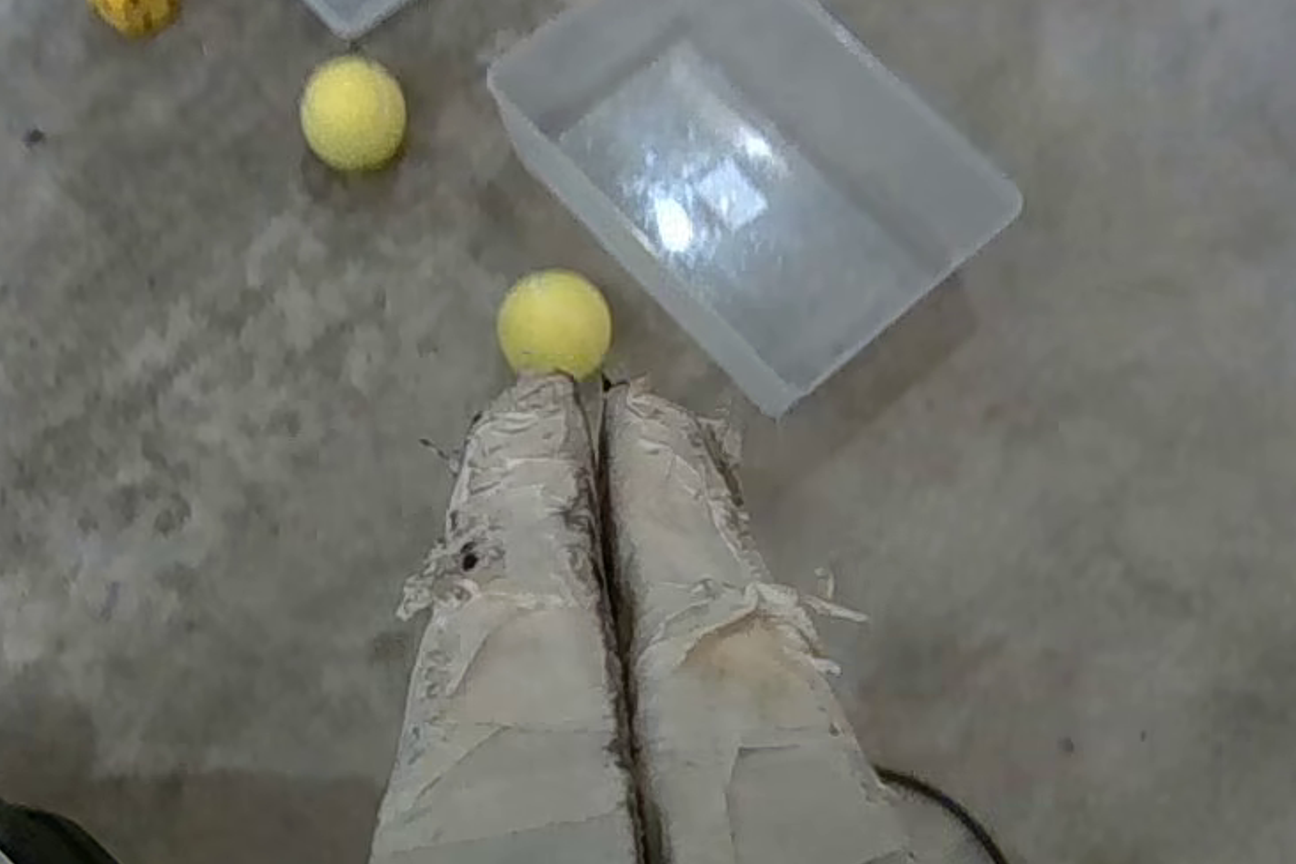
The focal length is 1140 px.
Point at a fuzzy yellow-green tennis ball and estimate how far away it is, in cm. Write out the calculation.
Position in the image: (351, 103)
Opposite edges: (354, 57), (354, 170)
Size in the image = 170 - 57 = 113 px
Actual size: about 6.8 cm
Depth = focal length * actual size / size in the image = 1140 * 6.8 / 113 = 68.6 cm
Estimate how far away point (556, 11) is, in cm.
76.9
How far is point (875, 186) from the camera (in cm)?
71.5
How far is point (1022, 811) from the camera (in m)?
0.628
